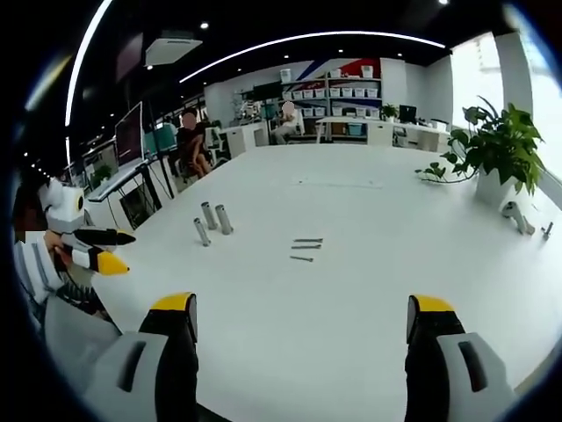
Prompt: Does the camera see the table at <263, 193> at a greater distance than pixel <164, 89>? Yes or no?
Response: No.

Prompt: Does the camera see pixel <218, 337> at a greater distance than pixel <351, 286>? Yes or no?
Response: No.

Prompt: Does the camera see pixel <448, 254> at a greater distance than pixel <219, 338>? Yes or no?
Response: Yes.

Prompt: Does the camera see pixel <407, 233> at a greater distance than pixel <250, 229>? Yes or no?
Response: No.

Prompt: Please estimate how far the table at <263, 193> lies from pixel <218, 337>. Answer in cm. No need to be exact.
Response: 41

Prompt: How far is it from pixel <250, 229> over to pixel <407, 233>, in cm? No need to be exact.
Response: 33

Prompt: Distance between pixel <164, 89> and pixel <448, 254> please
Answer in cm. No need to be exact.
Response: 230

